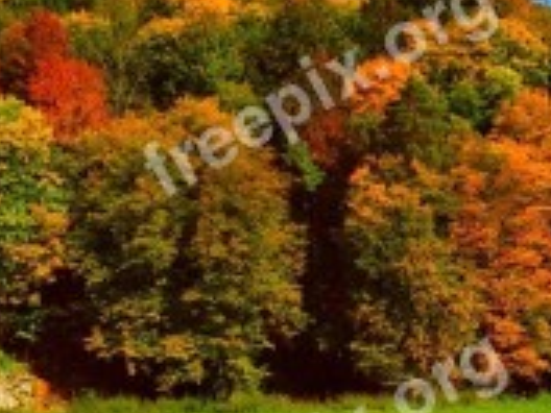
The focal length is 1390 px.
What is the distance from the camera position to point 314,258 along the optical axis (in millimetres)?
76377

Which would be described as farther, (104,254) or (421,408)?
(104,254)

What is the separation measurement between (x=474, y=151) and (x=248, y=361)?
1762cm

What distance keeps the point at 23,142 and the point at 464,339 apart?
28.6 meters

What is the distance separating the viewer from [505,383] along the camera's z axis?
6927 centimetres

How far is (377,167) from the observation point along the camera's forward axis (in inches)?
2908

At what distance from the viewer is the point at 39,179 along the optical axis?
264 ft

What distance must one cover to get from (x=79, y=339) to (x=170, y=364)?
819cm

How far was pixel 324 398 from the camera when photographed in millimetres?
68165

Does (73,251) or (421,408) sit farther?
(73,251)

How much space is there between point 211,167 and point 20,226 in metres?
11.7

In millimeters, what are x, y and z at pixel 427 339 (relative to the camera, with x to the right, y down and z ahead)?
(7430, 6470, 67321)

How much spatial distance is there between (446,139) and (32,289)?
23814 millimetres

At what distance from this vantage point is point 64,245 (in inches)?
3021

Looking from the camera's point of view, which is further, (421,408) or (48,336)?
(48,336)

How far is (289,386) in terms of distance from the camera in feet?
240

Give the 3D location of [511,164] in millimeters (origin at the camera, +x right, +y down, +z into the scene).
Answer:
(12840, -2286, 74571)

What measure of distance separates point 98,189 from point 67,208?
3768 millimetres

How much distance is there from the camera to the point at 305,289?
74677 mm

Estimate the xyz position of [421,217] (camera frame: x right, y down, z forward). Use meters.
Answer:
(7.40, 0.56, 69.87)

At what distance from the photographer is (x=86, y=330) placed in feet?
246
